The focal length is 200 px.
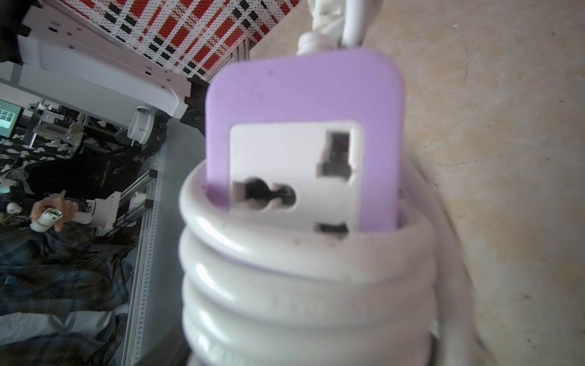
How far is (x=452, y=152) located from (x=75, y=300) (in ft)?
3.830

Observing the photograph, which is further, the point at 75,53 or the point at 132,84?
the point at 132,84

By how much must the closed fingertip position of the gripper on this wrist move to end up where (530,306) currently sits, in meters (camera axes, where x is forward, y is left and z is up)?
(0.095, -0.219, -0.059)

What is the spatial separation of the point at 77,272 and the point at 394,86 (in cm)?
118.7

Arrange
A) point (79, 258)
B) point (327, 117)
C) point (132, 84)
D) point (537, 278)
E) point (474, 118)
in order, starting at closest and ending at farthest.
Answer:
point (327, 117) < point (537, 278) < point (474, 118) < point (132, 84) < point (79, 258)

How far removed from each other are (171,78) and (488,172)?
18.97 inches

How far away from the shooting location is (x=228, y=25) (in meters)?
0.596

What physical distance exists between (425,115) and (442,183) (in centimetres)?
9.3

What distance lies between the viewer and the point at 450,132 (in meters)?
0.260

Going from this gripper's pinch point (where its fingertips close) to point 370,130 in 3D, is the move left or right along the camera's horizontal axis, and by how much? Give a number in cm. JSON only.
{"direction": "right", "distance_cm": 1.7}

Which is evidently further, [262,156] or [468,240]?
[468,240]

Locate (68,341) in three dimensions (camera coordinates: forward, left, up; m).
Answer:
(0.684, 0.756, -0.504)

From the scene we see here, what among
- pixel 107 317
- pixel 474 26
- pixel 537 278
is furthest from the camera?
pixel 107 317

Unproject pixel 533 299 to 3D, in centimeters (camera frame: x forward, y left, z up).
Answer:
(19.0, -22.3, -10.4)

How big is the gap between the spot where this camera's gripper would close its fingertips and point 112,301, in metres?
1.039

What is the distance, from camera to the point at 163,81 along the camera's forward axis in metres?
0.348

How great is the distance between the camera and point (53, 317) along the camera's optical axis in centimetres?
68.0

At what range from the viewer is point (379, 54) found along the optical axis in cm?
4.7

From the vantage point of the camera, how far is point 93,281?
0.795 m

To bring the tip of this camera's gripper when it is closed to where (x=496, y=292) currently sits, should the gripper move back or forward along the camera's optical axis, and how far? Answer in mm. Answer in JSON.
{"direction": "forward", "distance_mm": 109}

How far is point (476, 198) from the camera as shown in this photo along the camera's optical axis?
0.231 m

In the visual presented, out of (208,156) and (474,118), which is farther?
(474,118)

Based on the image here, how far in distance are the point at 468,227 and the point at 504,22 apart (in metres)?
0.244

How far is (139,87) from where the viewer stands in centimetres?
33.7

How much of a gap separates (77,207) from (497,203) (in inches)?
45.99

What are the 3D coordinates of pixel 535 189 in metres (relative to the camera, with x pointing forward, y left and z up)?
(0.206, -0.243, -0.009)

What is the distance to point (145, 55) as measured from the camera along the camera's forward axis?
0.632m
